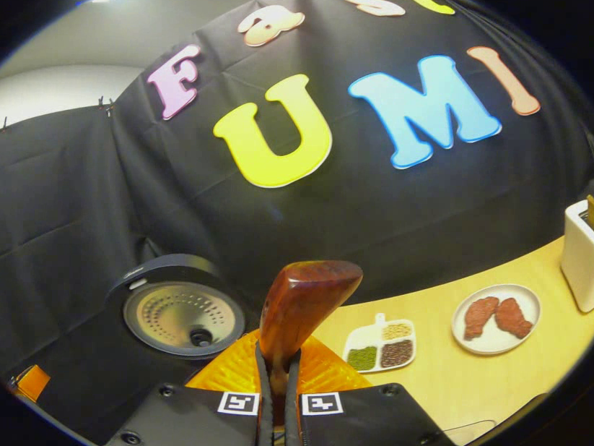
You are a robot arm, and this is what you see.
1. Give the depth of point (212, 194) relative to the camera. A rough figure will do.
roughly 72 cm
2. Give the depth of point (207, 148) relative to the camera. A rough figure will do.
roughly 69 cm
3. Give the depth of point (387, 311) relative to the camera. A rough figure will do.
roughly 54 cm
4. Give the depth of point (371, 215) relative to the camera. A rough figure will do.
roughly 61 cm
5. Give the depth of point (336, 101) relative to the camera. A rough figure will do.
roughly 55 cm
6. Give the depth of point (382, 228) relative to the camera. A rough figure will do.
roughly 61 cm
